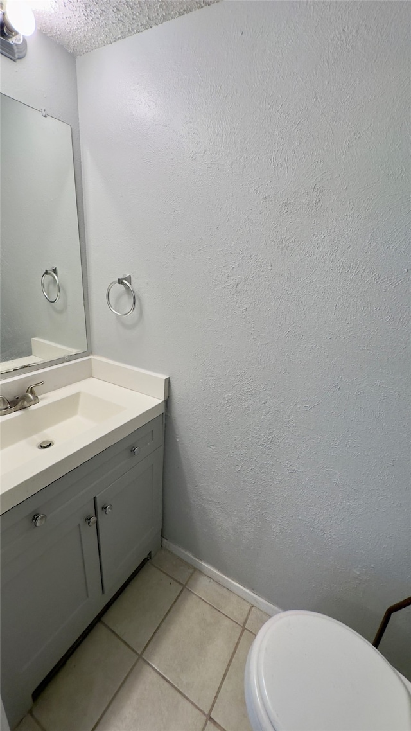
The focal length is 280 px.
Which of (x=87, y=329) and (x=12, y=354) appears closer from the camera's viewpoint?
(x=12, y=354)

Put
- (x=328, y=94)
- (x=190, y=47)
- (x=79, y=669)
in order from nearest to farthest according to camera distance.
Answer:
(x=328, y=94), (x=190, y=47), (x=79, y=669)

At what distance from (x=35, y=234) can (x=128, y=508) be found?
1.20m

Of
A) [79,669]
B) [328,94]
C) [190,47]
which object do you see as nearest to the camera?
[328,94]

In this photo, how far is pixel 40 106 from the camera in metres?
1.05

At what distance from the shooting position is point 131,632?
114 centimetres

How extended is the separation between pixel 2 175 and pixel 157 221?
0.58 metres

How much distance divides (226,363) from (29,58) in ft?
4.15

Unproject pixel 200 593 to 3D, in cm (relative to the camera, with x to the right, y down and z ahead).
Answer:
(-3, 105, 129)

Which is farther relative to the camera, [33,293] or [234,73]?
[33,293]

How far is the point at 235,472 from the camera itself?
112 cm

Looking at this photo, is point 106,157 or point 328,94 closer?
point 328,94

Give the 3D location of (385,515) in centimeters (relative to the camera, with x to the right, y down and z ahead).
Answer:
(55, 46, 86)

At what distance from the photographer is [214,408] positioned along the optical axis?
1109 mm

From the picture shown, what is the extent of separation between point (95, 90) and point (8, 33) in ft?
0.91

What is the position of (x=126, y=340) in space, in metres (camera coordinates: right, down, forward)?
(-0.36, -0.11, 1.27)

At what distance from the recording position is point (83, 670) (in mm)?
1018

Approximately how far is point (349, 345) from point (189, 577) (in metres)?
1.31

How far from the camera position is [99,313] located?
4.33ft

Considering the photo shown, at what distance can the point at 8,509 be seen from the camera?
0.70 m

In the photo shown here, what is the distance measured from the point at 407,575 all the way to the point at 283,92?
1448 mm

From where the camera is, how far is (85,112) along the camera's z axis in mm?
1123

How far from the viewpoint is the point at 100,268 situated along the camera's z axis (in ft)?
4.12
